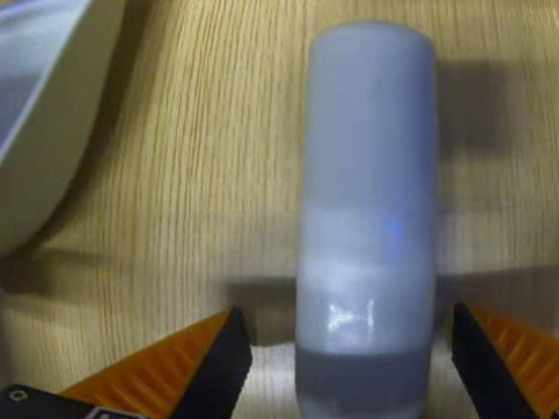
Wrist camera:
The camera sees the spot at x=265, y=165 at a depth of seven inches.
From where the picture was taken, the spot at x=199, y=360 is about five inches away.
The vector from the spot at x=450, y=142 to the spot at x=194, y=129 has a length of four inches.
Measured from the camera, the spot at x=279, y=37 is seven inches away.
